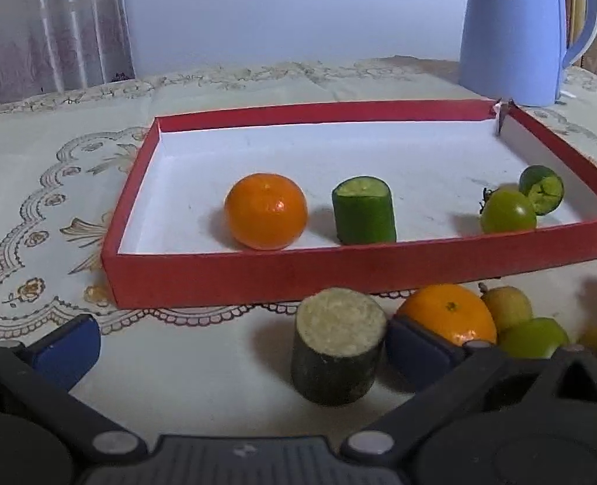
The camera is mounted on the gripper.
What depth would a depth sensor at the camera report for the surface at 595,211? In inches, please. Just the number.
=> 10.3
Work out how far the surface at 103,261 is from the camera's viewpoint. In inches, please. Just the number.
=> 7.2
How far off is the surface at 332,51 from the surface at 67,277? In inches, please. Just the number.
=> 42.2
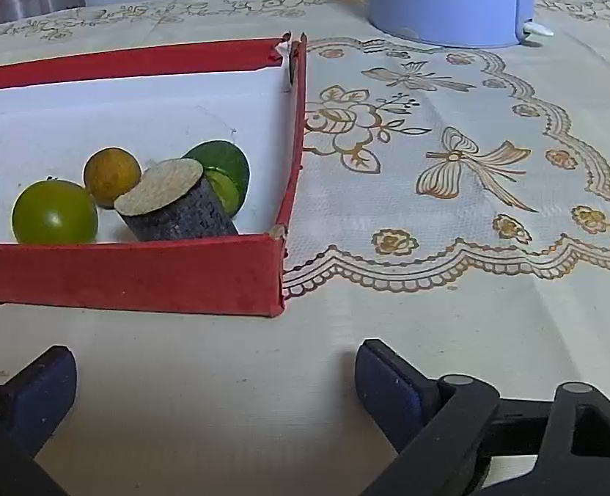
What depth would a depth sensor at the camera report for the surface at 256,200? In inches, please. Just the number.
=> 9.5
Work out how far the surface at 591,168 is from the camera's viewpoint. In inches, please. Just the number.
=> 10.5
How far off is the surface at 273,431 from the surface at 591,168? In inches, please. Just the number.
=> 8.7
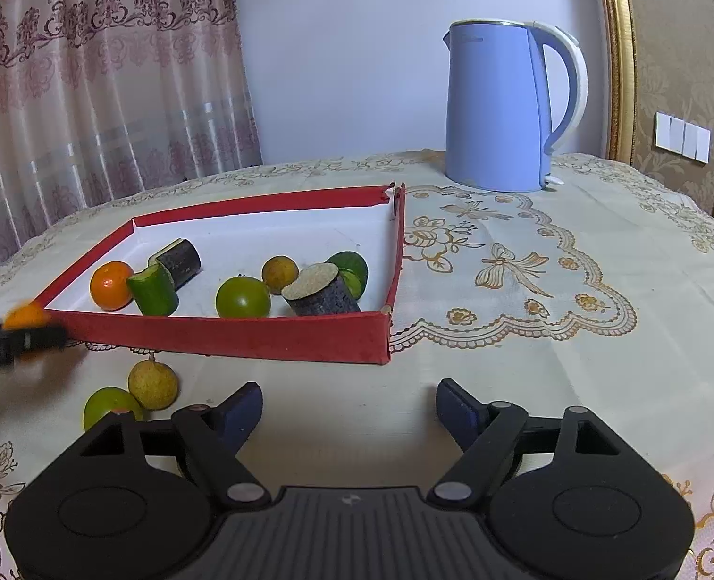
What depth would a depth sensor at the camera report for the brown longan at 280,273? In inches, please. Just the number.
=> 9.4
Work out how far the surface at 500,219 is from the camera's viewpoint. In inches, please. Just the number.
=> 13.2
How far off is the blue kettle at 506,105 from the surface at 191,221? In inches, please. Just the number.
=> 15.7
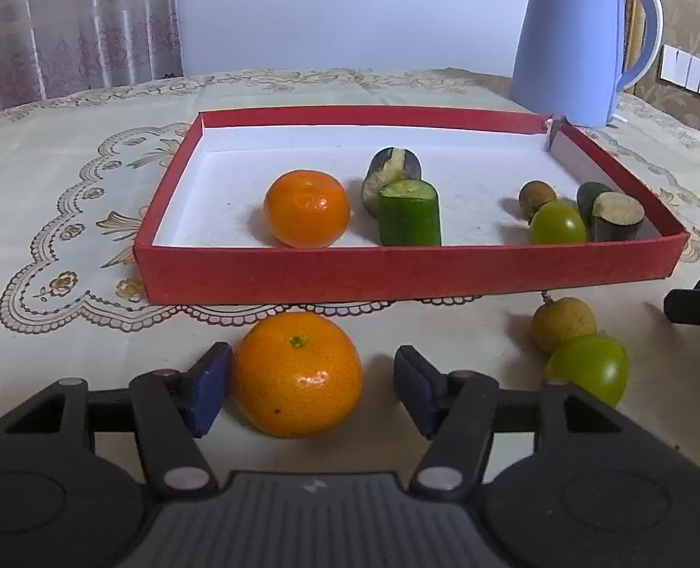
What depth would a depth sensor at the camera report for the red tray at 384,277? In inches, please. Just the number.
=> 7.5
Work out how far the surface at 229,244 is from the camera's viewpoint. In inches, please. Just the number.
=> 9.1
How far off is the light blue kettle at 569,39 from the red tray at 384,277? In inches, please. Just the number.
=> 18.3
